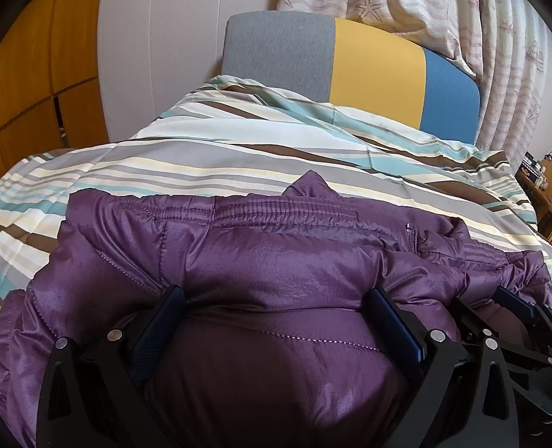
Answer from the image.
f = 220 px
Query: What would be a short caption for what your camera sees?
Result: Purple jacket on a striped bed
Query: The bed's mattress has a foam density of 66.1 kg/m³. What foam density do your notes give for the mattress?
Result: 66.1 kg/m³
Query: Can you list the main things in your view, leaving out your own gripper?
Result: Purple jacket, striped bedding, headboard, curtain, wooden furniture
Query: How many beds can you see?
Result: One
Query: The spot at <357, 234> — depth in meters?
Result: 0.116
